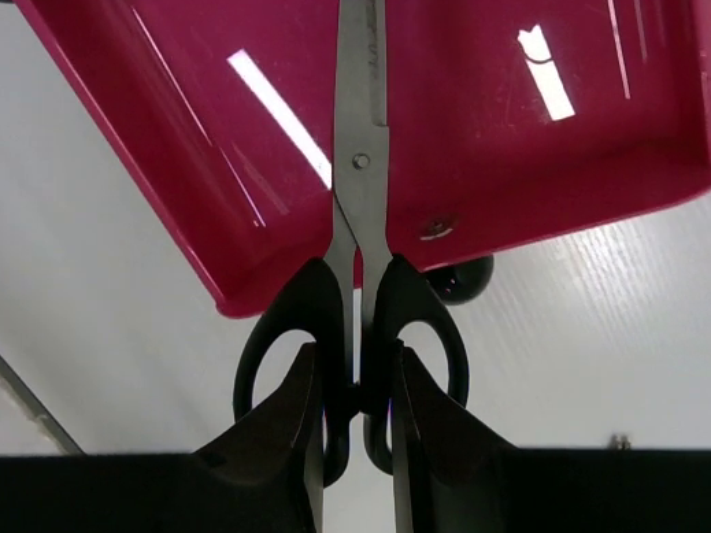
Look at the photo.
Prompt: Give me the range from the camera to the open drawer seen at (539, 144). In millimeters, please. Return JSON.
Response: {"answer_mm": 227}

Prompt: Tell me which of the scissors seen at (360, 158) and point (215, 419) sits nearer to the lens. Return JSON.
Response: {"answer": "scissors seen at (360, 158)"}

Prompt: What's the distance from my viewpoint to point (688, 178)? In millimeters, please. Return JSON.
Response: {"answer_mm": 155}

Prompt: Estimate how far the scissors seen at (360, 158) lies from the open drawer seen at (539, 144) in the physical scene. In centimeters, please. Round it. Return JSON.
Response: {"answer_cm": 13}

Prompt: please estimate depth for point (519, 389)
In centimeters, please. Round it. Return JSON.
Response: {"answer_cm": 29}

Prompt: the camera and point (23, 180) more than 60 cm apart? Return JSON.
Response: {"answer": false}

